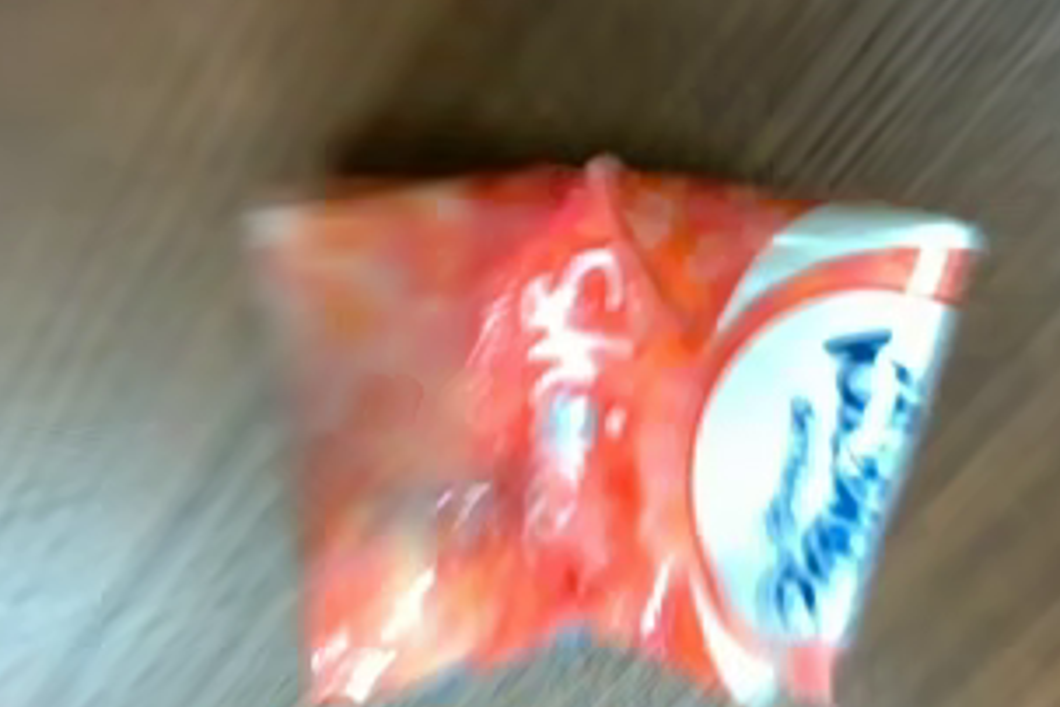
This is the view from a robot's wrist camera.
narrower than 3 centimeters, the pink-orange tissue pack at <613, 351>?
no
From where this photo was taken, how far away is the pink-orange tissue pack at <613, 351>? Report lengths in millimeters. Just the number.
116
